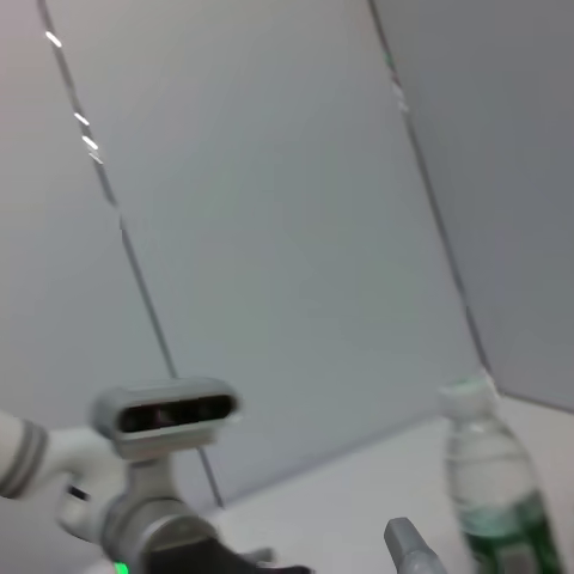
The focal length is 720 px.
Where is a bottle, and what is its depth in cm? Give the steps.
Pixel: (490, 490)
Endpoints: (449, 497), (535, 470)
Apparent span = √((535 - 449)² + (497 - 470)²) = 90 px
Physical span ≈ 5.8 cm
Distance from the camera = focal length × physical span / apparent span = 720 × 5.8 / 90 = 46.4 cm
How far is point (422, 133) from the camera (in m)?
0.948
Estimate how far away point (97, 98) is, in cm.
86.1
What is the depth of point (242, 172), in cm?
90.8
